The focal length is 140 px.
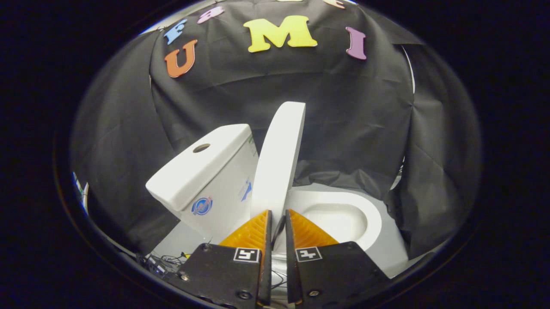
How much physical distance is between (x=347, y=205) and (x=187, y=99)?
123.2cm

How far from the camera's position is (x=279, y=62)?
2.098 feet

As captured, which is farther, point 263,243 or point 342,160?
point 342,160

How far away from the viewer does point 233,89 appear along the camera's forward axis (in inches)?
30.70

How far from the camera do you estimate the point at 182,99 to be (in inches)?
30.42

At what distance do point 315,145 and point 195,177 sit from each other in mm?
904

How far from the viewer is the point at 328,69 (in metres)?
0.639

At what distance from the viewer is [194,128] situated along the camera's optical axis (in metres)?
0.938

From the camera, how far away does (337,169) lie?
43.40 inches

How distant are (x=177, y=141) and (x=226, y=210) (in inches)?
39.61

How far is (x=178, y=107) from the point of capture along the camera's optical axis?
79.9 centimetres

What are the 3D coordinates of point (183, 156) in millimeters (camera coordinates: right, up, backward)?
(-258, -2, -309)

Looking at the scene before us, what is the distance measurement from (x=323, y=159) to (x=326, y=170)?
139 millimetres

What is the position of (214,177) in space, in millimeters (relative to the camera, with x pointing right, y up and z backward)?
(-147, -55, -288)

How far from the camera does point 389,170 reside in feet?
2.797

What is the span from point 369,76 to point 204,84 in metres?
1.108

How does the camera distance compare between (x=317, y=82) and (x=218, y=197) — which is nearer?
(x=218, y=197)

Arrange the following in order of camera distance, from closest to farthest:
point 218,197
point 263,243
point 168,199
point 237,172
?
point 263,243 < point 168,199 < point 218,197 < point 237,172

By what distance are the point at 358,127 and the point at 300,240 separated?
99.9 cm

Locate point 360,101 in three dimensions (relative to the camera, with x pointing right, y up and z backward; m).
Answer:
(0.544, 0.419, -0.732)

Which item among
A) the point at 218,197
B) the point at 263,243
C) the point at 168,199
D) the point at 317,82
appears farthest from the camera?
the point at 317,82

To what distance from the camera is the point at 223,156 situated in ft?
1.045

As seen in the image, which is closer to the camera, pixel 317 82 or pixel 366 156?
pixel 317 82
